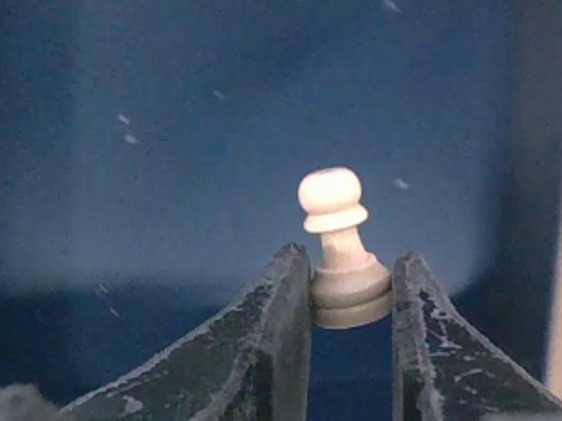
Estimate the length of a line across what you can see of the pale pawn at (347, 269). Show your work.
Real span ≈ 2.7 cm
Opposite edges: (335, 169), (355, 325)
Span in pixels = √((355 − 335)² + (325 − 169)²) = 157 px
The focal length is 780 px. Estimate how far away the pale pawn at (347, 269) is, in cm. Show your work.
Distance from the camera = focal length × real span ÷ span in pixels = 780 × 2.7 ÷ 157 = 13.4 cm
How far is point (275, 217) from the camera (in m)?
0.277
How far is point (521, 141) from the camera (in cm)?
27.4
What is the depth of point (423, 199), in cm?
28.4
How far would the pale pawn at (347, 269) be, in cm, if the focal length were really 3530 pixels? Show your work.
Distance from the camera = focal length × real span ÷ span in pixels = 3530 × 2.7 ÷ 157 = 60.7 cm
